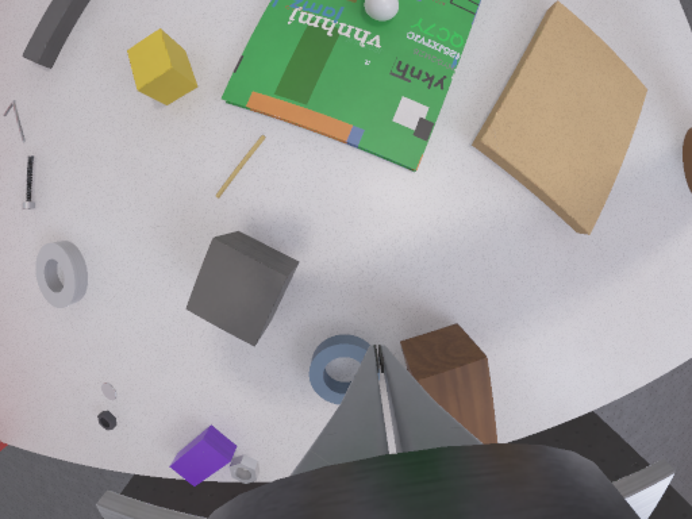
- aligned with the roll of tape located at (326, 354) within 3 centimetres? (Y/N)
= N
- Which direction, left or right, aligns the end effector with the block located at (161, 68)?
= left
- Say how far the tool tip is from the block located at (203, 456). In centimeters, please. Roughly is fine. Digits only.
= 22
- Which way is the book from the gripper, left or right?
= left
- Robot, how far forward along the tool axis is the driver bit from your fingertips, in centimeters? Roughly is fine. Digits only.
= 9
